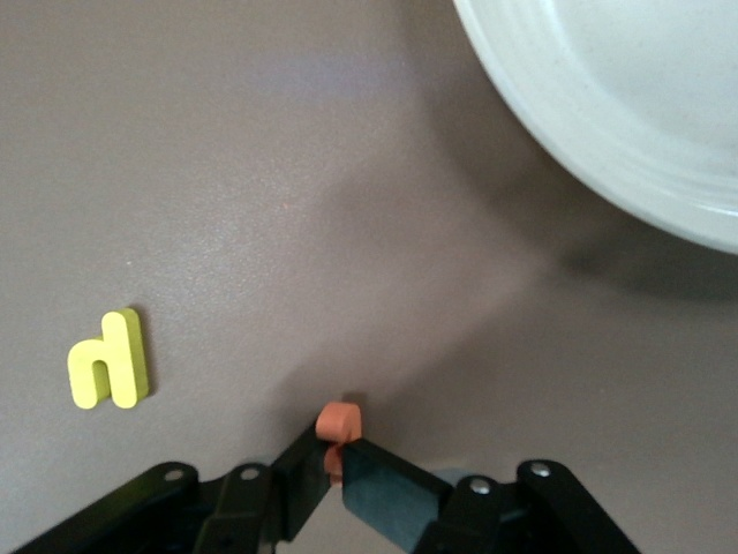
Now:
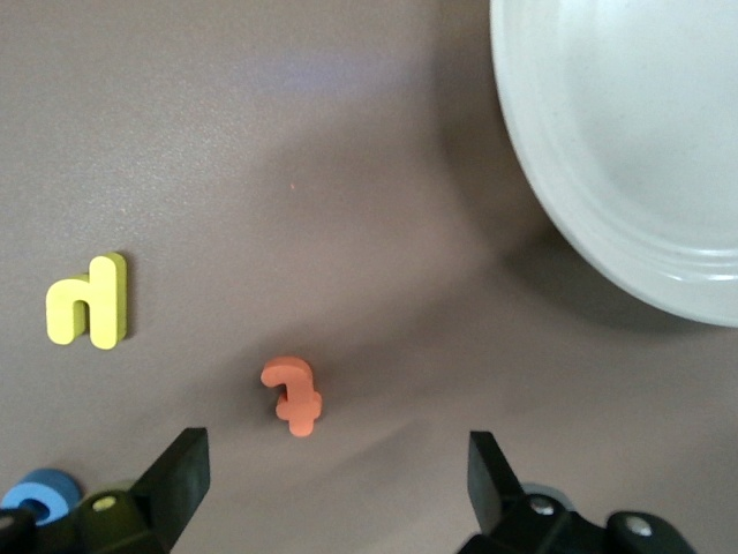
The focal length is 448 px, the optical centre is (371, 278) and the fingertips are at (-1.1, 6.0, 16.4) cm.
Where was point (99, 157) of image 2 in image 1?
[106, 215]
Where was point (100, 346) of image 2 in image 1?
[123, 406]
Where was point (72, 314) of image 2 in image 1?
[92, 376]
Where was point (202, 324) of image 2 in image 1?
[223, 370]
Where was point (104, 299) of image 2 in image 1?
[119, 356]
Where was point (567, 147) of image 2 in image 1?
[580, 95]
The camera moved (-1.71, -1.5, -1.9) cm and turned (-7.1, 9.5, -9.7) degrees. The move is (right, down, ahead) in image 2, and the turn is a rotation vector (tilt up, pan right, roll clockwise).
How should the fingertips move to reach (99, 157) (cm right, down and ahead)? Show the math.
Match in image 1: (106, 215)
Lens distortion: small
Corrected for the turn = (106, 215) rotated by (7.1, -9.5, 9.7) degrees = (5, 87)
Disparity in x = 5 - 99 = -94 px
Pixels from centre = 5 - 371 = -366 px
Depth = (focal length * move right - pixels from centre * move ahead) / disparity = (448 * (-1.71) - (-366) * (-1.9)) / (-94) = (-766.08 - 695.4) / (-94) = -1461.48 / (-94) = 15.5 cm
Right of the camera = (x - centre x) * depth / focal length = (99 - 371) * 15.5 / 448 = -9.4 cm
Down from the camera = (y - centre y) * depth / focal length = (157 - 278) * 15.5 / 448 = -4.2 cm
Offset = (right, down, depth) - fingertips = (-9.4, -4.2, 15.5) - (-1.1, 6.0, 16.4) = (-8.3, -10.2, -0.9) cm
Between the fingers? no
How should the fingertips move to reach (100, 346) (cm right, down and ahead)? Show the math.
Match in image 1: (123, 406)
Lens distortion: small
Corrected for the turn = (123, 406) rotated by (7.1, -9.5, 9.7) degrees = (7, 306)
Disparity in x = 7 - 100 = -93 px
Pixels from centre = 7 - 371 = -364 px
Depth = (focal length * move right - pixels from centre * move ahead) / disparity = (448 * (-1.71) - (-364) * (-1.9)) / (-93) = (-766.08 - 691.6) / (-93) = -1457.68 / (-93) = 15.7 cm
Right of the camera = (x - centre x) * depth / focal length = (100 - 371) * 15.7 / 448 = -9.5 cm
Down from the camera = (y - centre y) * depth / focal length = (346 - 278) * 15.7 / 448 = 2.4 cm
Offset = (right, down, depth) - fingertips = (-9.5, 2.4, 15.7) - (-1.1, 6.0, 16.4) = (-8.4, -3.6, -0.7) cm
Between the fingers? no
